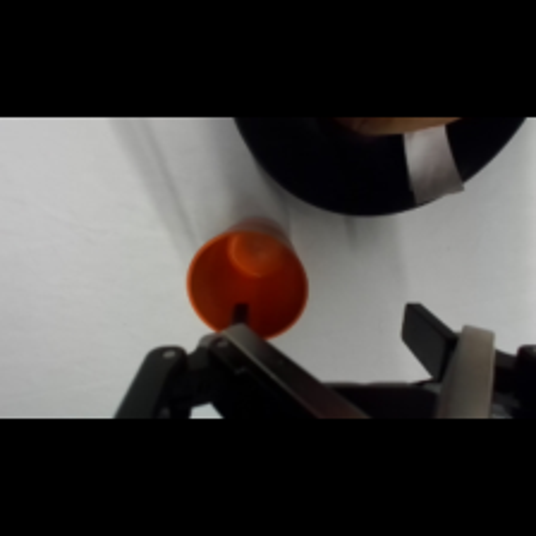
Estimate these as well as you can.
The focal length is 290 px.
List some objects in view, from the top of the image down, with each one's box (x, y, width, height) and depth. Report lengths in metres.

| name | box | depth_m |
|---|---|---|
| black round base | [237, 117, 289, 98] | 0.209 |
| orange plastic cup | [187, 220, 122, 120] | 0.263 |

